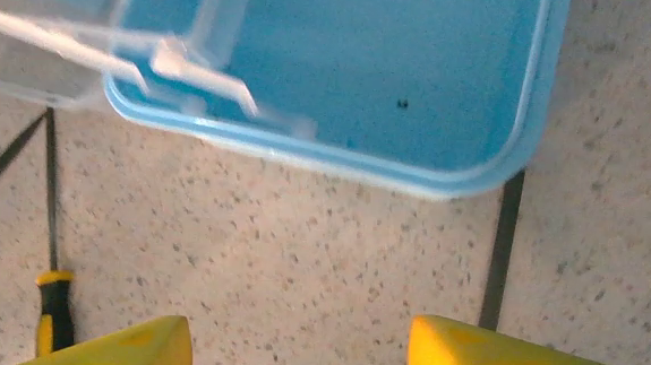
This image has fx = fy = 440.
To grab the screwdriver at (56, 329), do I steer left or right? Easy: left.
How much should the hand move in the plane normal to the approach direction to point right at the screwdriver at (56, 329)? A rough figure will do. Move the gripper 122 millimetres to the left and 97 millimetres down.
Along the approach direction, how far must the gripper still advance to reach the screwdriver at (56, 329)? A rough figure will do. Looks like 97 millimetres.
